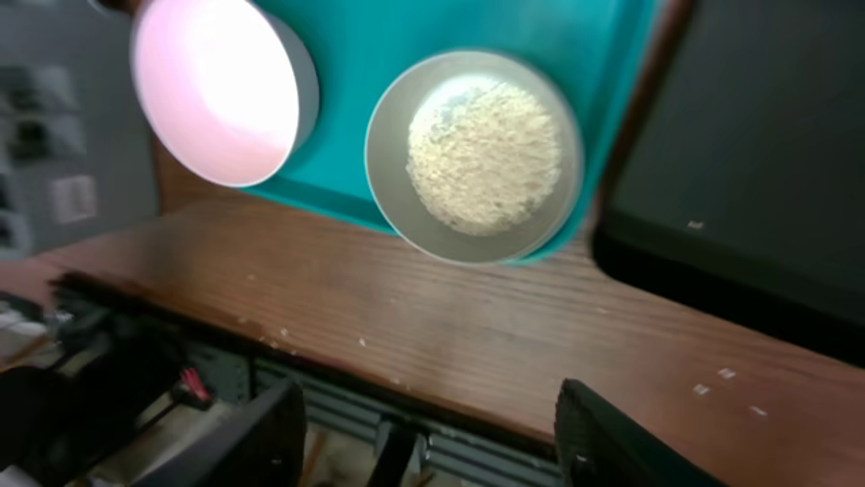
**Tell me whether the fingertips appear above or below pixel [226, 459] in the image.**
above

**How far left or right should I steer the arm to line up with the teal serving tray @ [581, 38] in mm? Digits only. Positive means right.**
+83

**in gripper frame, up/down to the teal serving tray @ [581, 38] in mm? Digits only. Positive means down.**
-73

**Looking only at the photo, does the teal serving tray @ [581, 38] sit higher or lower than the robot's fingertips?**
higher

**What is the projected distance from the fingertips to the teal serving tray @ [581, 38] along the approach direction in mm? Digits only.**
195

